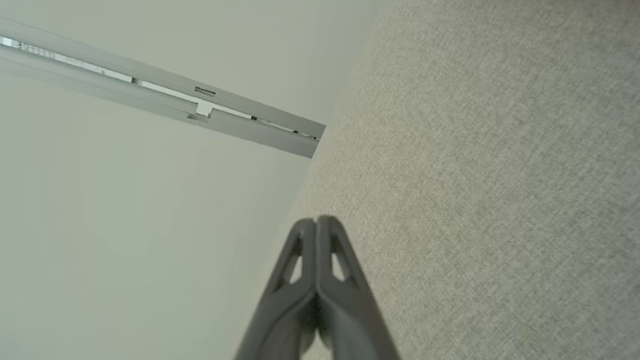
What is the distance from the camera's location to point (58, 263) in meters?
0.782

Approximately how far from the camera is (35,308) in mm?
825

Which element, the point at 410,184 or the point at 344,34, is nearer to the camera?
the point at 410,184

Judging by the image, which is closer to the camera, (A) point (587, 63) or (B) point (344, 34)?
(A) point (587, 63)

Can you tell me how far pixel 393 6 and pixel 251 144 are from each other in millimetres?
449

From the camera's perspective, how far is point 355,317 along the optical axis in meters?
0.072

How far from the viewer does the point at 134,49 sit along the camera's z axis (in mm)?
634

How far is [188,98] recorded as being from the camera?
2.246 feet

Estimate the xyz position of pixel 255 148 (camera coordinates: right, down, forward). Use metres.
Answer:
(-0.119, -0.059, 0.764)

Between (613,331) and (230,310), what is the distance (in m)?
0.923

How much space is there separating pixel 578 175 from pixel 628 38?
2.06 inches

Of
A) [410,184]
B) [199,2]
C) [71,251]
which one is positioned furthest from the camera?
[71,251]

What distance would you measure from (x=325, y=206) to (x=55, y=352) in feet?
2.983

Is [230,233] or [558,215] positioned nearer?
[558,215]

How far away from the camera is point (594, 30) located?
166mm

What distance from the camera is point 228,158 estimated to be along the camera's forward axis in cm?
75.9

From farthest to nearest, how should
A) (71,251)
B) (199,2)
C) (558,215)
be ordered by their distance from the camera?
(71,251) → (199,2) → (558,215)

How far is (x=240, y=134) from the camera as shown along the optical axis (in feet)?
2.424

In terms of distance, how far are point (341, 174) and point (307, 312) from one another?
0.883 ft

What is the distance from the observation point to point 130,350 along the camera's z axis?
0.956m

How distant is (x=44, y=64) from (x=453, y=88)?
61.2cm

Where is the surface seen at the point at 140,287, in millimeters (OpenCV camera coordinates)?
(-387, 231, 862)

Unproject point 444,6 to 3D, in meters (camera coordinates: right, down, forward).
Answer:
(0.080, -0.112, 0.270)
